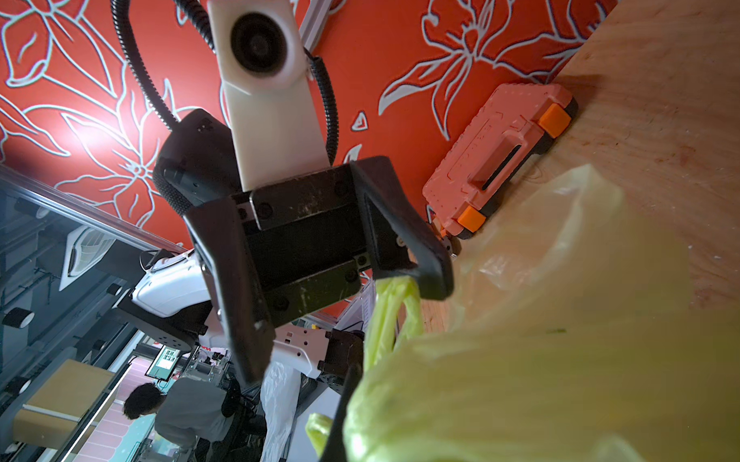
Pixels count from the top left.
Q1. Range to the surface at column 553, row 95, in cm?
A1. 41.0 cm

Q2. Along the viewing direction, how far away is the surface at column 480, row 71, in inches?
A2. 21.9 in

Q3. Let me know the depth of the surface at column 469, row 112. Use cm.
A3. 59.8 cm

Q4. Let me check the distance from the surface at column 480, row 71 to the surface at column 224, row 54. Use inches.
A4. 22.5 in

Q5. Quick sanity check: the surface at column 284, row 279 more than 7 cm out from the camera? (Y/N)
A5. Y

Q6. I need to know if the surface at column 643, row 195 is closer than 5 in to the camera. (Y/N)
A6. N

